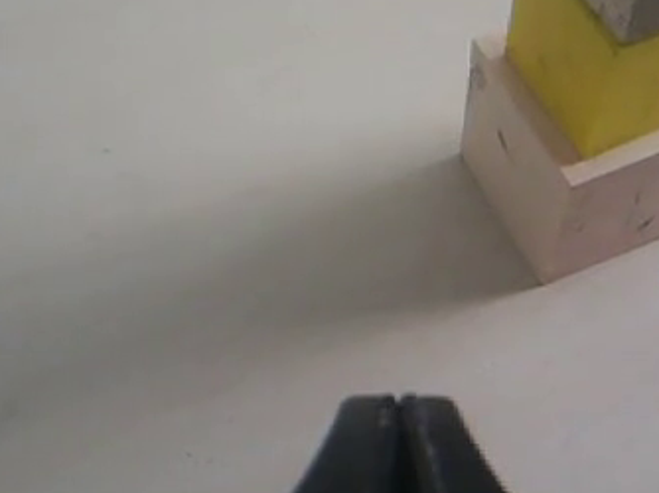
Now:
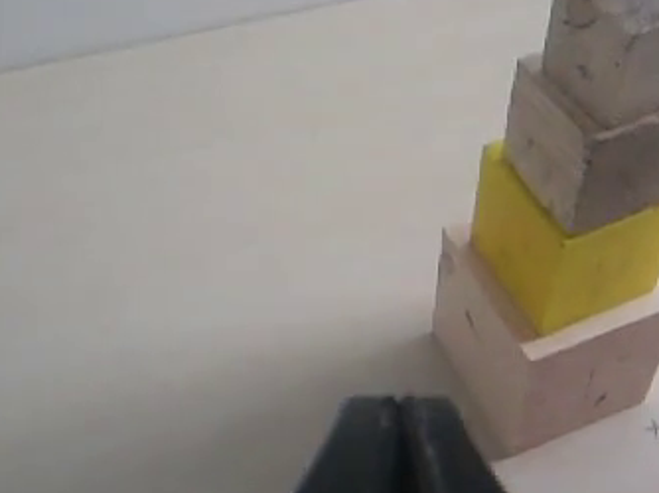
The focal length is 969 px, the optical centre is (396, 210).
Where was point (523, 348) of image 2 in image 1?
[563, 171]
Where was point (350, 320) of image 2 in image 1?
[371, 142]
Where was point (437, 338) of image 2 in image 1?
[465, 161]
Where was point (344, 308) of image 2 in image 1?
[364, 129]
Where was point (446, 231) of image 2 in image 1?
[477, 43]
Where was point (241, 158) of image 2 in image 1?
out of view
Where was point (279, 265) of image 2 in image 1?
[292, 82]
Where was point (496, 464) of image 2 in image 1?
[528, 293]
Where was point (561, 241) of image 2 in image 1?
[613, 50]
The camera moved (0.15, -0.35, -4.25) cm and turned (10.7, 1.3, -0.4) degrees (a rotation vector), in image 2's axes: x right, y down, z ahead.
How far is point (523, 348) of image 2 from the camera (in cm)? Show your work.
In image 1: (563, 171)
Lens distortion: small
Corrected for the turn = (563, 171) rotated by (-10.7, -1.3, 0.4) degrees = (542, 354)
Shift in x = 542 - 523 = 19 px
Pixels from centre = 542 - 396 = 146 px
Depth = (focal length * move right - pixels from centre * move ahead) / shift = (969 * 0.15 - 146 * (-4.25)) / 19 = (145.35 - (-620.5)) / 19 = 765.85 / 19 = 40.3 cm
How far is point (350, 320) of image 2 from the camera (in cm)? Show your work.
In image 1: (371, 142)
Lens distortion: small
Corrected for the turn = (371, 142) rotated by (-10.7, -1.3, 0.4) degrees = (349, 323)
Shift in y = 323 - 320 = 3 px, too small to triangulate
Estimated depth: about 50.5 cm
